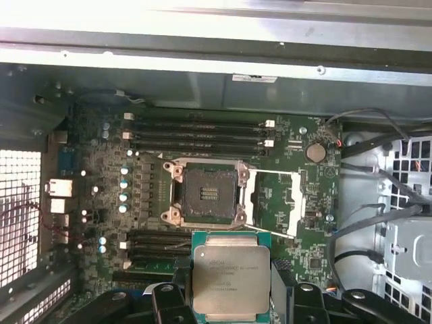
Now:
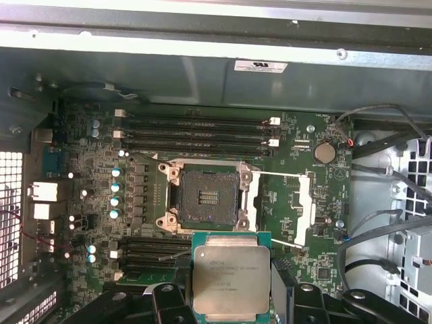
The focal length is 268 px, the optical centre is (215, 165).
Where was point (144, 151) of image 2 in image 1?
[150, 151]
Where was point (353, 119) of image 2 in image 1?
[342, 121]
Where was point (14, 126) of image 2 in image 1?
[36, 129]
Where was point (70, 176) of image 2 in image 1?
[83, 174]
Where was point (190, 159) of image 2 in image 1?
[192, 158]
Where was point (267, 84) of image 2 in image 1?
[262, 90]
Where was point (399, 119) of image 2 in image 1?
[384, 121]
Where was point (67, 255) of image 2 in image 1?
[80, 246]
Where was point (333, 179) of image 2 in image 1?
[324, 177]
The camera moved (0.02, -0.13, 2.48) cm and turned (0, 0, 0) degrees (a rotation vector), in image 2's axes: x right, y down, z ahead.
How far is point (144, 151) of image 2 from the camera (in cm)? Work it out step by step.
Match in image 1: (150, 151)
Lens distortion: small
Corrected for the turn = (150, 151) rotated by (0, 0, 0) degrees = (150, 151)
Parallax in x = 150 - 144 = 6 px, too small to triangulate
Estimated depth ≈ 27.2 cm
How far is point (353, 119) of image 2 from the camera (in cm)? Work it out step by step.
Match in image 1: (342, 121)
Lens distortion: small
Corrected for the turn = (342, 121) rotated by (0, 0, 0) degrees = (342, 121)
Parallax in x = 342 - 353 = -11 px
Pixels from centre = 342 - 215 = 127 px
Depth = (focal length · move right - pixels from centre · move ahead) / parallax = (268 · 0.02 - 127 · 2.48) / (-11) = (5.36 - 314.96) / (-11) = -309.6 / (-11) = 28.1 cm
